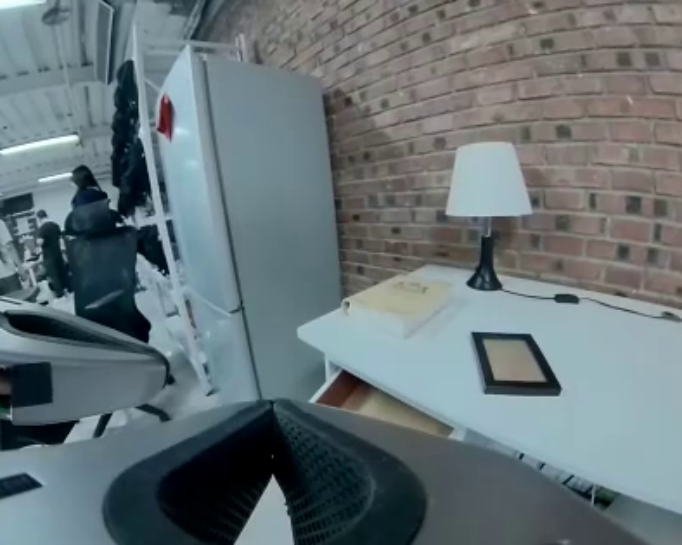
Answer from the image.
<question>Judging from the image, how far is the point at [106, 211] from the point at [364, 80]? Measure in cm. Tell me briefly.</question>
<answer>Straight-line distance, the point at [106, 211] to the point at [364, 80]: 134.0 cm.</answer>
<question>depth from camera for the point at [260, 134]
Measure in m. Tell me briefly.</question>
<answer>In camera coordinates, the point at [260, 134] has a depth of 0.769 m.</answer>
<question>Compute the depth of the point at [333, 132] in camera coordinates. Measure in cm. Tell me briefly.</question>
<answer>Relative to the camera, the point at [333, 132] sits at a depth of 105.2 cm.</answer>
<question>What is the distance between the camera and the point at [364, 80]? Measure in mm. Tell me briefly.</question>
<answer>The range from the camera to the point at [364, 80] is 885 mm.</answer>
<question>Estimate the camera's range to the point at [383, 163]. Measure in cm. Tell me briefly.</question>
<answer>Along the camera's viewing axis, the point at [383, 163] is 95.4 cm out.</answer>
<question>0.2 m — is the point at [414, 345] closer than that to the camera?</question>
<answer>nope</answer>
